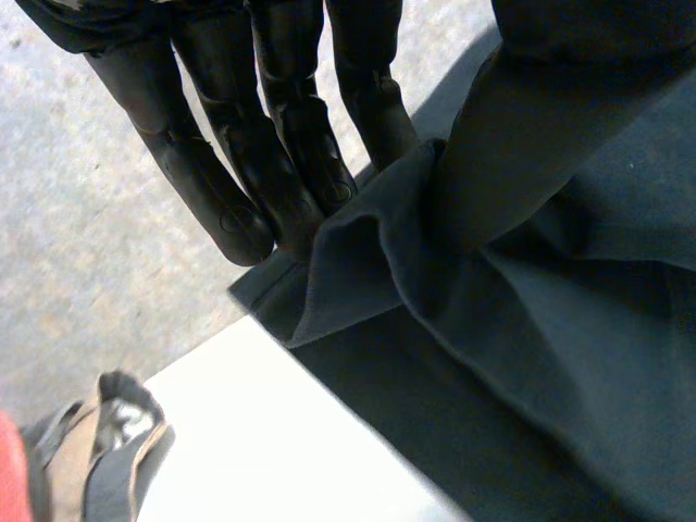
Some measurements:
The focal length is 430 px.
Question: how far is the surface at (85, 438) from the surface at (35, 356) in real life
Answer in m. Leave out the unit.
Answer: 0.236

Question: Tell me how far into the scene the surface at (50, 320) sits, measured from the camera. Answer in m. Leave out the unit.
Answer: 0.582

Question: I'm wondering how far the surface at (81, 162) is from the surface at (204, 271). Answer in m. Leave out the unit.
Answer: 0.225

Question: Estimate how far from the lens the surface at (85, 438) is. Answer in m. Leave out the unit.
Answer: 0.423

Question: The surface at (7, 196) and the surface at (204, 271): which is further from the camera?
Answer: surface at (204, 271)

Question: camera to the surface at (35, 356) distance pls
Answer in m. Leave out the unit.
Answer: 0.582

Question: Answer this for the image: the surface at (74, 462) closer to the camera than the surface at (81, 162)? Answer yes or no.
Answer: Yes.

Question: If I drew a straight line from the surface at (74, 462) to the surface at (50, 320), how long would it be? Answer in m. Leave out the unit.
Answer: 0.258

